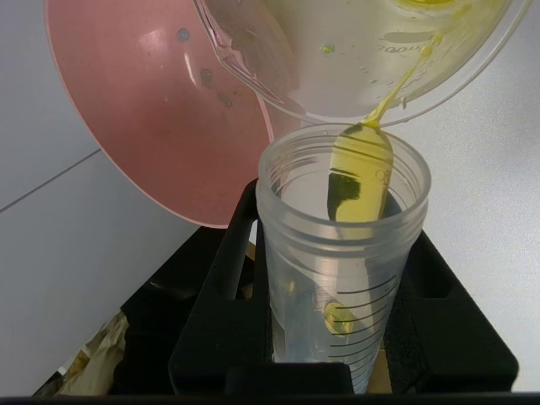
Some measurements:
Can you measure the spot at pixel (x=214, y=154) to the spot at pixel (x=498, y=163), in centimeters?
17.9

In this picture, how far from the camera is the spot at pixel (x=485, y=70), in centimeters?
16.6

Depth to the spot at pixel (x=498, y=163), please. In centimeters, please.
18.8

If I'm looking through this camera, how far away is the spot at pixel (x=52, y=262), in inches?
17.1

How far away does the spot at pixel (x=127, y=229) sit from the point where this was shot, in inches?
21.8

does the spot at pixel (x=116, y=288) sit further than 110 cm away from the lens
no

